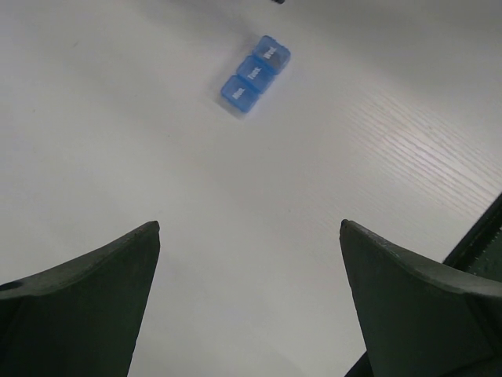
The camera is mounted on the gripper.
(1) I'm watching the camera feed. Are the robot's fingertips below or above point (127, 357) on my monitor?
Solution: above
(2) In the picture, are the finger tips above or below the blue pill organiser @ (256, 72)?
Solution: below
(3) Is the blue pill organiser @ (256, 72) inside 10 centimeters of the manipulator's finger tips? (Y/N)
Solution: N
